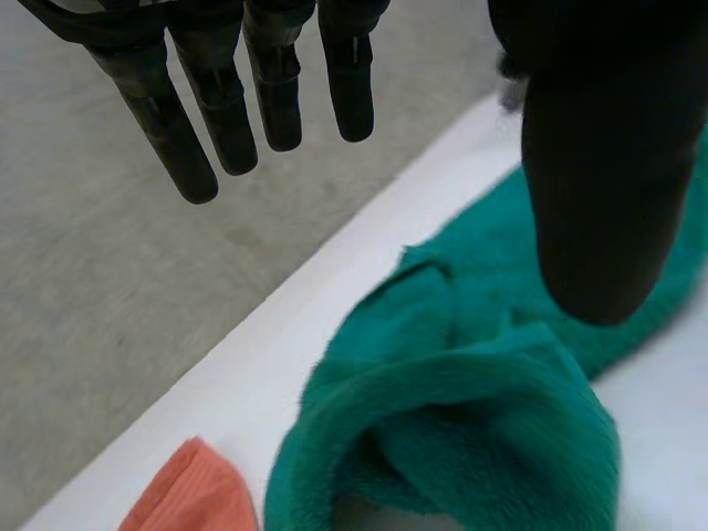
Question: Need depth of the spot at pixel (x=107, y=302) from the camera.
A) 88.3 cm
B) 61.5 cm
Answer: B

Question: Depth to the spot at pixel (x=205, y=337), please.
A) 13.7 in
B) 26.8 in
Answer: B

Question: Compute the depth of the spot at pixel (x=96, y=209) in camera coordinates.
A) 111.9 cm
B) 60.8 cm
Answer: B

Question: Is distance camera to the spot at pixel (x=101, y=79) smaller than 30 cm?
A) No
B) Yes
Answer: A

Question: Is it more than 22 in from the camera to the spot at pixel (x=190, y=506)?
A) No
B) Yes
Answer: A

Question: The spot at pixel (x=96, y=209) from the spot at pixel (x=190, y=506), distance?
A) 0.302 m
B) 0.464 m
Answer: B

